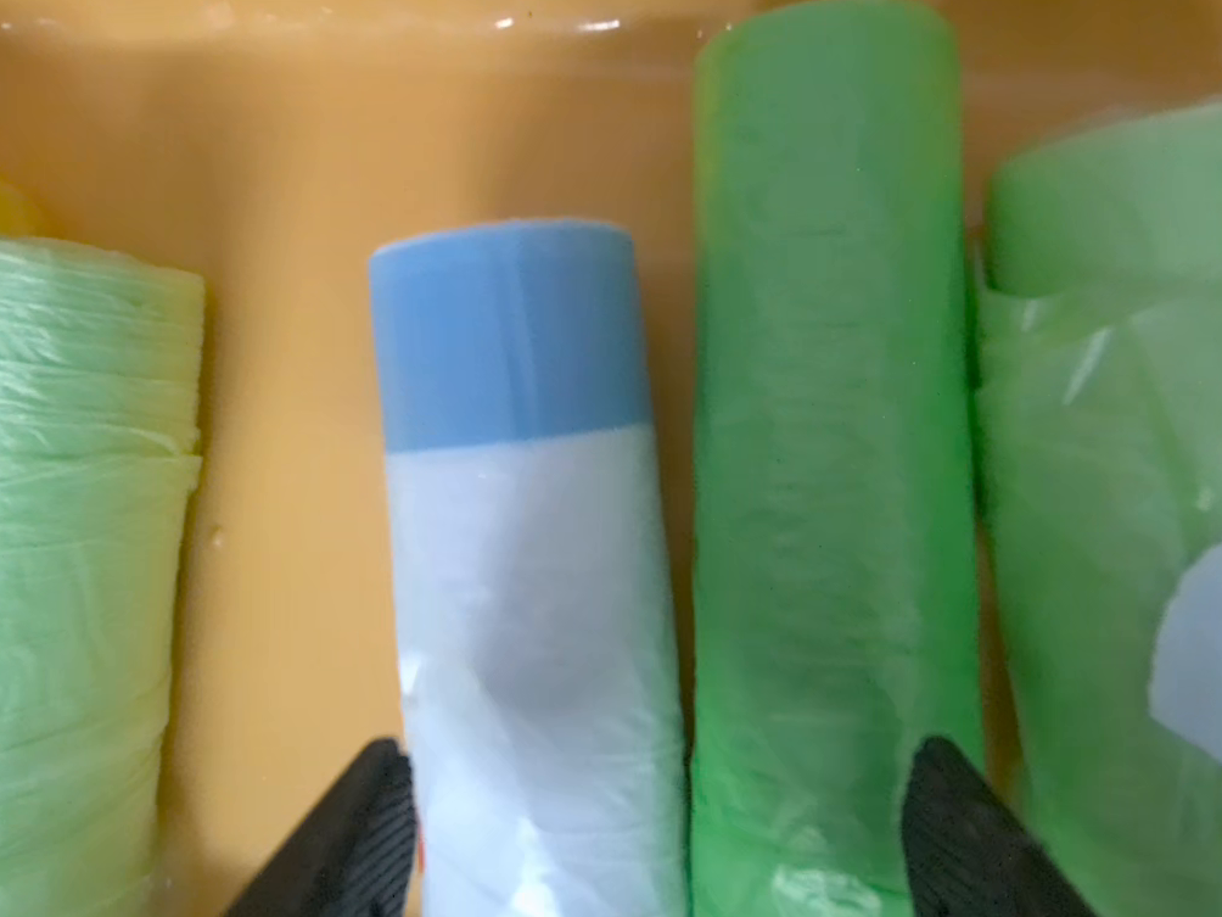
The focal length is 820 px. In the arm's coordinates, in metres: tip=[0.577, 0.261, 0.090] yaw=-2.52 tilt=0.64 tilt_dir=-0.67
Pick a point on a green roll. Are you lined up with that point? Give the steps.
Green roll: pixel (836, 563)
Spot straight below the gripper: (689, 756)
Gap right in the image ≈ 0.020 m
Gap up in the image ≈ 0.026 m
Image right, in the arm's axes = (cos(yaw), sin(yaw)) = (cos(-2.52), sin(-2.52)) = (-0.813, -0.582)
Image up, in the arm's axes = (-sin(yaw), cos(yaw)) = (0.582, -0.813)
Move = gap right × image right + gap up × image up = 0.020 × (-0.813, -0.582) + 0.026 × (0.582, -0.813) = (-0.001, -0.033) m
Goal = tip + move = (0.577, 0.261) + (-0.001, -0.033) = (0.576, 0.228) m
Distance to move = √((-0.001)² + (-0.033)²) = 0.033 m
Lined up (within 0.02 m)? 0.033 ≥ 0.02, so no
